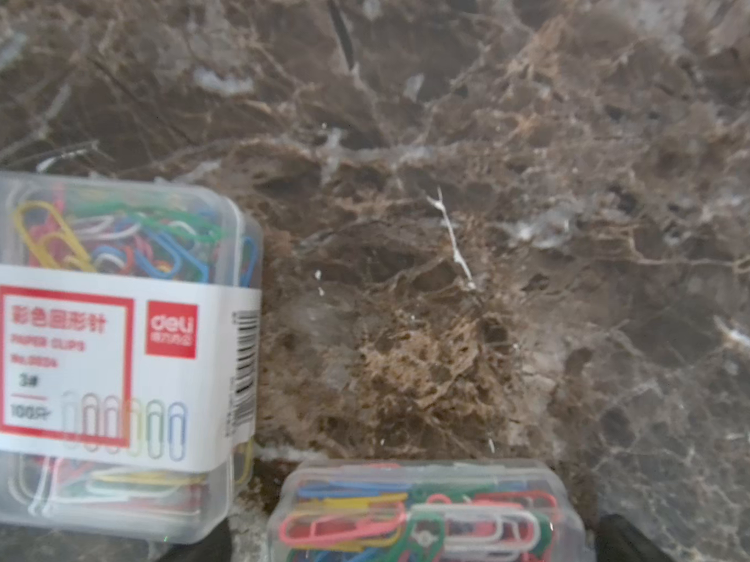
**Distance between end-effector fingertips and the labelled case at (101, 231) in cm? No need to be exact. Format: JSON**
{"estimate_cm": 9}

